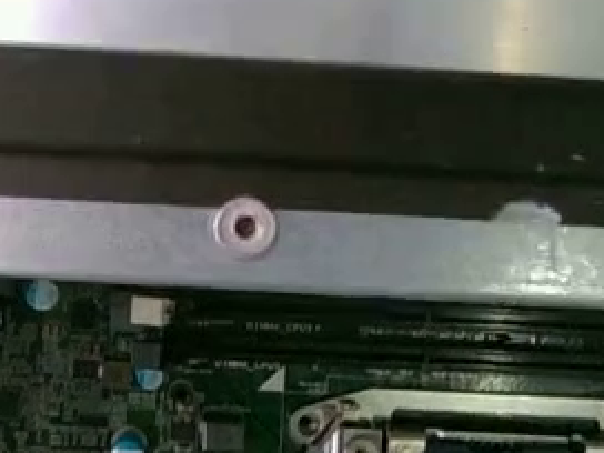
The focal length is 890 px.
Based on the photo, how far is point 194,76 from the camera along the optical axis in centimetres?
6.9

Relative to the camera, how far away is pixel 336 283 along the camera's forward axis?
73mm

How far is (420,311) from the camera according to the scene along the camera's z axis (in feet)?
0.74

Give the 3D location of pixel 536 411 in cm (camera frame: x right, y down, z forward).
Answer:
(5.7, 4.6, 23.4)

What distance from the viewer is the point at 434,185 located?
2.90 inches

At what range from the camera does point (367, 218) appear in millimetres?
73

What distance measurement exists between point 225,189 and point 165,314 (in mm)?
136

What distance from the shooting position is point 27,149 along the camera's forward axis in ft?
0.22

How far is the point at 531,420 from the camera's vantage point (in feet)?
0.77

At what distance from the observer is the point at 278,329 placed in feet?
0.73

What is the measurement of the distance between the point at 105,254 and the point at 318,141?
0.063 ft

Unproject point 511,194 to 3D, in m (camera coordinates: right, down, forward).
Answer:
(0.017, -0.003, 0.075)

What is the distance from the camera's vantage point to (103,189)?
6.9 centimetres

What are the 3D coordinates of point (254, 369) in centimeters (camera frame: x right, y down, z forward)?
(-1.3, 3.6, 22.5)

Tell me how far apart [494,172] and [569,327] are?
0.17m

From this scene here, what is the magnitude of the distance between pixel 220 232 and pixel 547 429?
0.599ft

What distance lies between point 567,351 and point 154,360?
10.4cm

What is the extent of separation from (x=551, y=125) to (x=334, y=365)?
0.522ft
